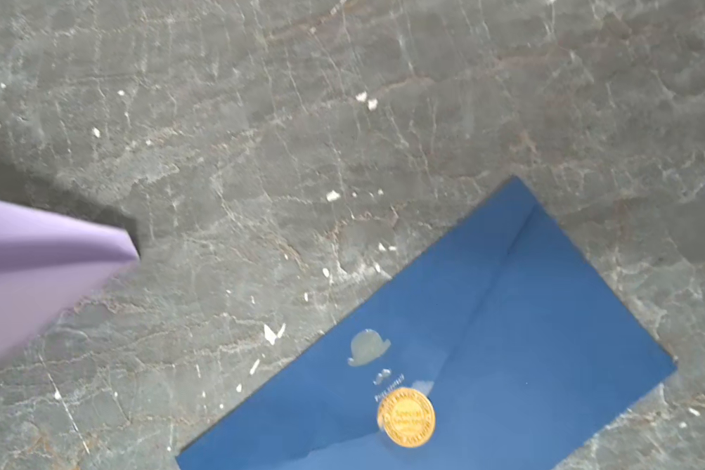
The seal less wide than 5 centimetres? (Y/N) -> Y
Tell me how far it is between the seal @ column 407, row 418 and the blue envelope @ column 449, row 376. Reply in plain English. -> In the real scene, the seal and the blue envelope are separated by 2.8 centimetres, point to point.
